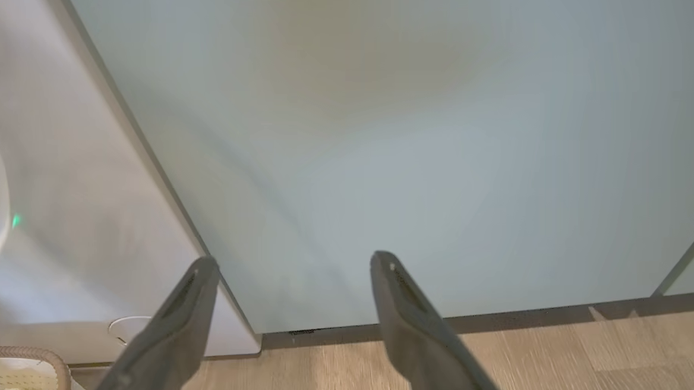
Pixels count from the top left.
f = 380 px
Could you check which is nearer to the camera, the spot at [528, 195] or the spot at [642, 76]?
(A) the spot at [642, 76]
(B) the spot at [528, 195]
(A) the spot at [642, 76]
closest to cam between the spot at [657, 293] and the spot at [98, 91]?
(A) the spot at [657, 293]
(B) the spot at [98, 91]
(B) the spot at [98, 91]
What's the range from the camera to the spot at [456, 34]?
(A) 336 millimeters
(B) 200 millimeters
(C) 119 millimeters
(B) 200 millimeters
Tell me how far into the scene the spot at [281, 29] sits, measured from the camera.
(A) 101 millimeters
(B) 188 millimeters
(B) 188 millimeters
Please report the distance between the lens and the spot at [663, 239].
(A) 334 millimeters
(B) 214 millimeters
(A) 334 millimeters
